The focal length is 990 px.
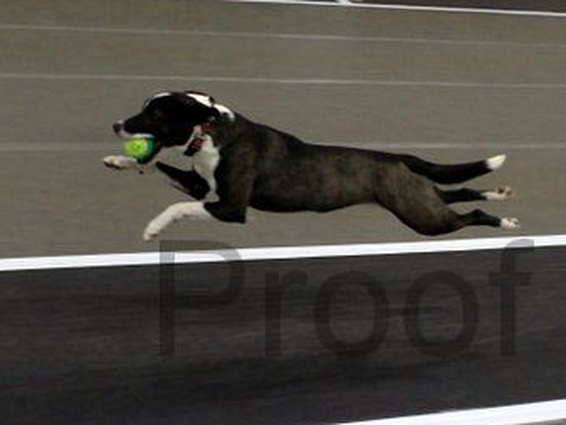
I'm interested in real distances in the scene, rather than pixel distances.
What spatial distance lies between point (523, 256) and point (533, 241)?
17 centimetres

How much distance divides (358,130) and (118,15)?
2814mm

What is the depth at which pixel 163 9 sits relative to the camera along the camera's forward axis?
7605 mm

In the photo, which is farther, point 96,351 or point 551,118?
point 551,118

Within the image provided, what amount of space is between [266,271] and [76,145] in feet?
5.19

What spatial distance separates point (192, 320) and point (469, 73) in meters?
4.02

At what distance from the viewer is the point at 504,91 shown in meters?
6.23

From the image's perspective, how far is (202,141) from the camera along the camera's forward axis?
2.97 metres

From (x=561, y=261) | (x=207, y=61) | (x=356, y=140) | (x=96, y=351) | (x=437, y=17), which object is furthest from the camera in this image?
(x=437, y=17)

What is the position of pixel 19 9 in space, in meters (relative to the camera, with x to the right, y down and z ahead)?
(-1.89, -1.46, 7.16)

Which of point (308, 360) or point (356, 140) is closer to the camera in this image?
point (308, 360)

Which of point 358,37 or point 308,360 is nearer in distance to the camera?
point 308,360

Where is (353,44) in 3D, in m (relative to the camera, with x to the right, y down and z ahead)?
(0.51, -1.20, 7.04)

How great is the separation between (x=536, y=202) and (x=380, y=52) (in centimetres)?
274

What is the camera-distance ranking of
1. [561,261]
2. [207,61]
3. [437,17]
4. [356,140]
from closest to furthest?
[561,261] < [356,140] < [207,61] < [437,17]

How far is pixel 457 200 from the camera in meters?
3.45

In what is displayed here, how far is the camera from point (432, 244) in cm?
385

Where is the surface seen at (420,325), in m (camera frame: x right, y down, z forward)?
(0.45, 0.37, 3.24)

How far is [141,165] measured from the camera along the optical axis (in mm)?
3017

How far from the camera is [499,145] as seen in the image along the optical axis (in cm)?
518

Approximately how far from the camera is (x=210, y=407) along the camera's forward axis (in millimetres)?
2714

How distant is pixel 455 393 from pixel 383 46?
4612mm

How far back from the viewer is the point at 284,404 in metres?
2.76
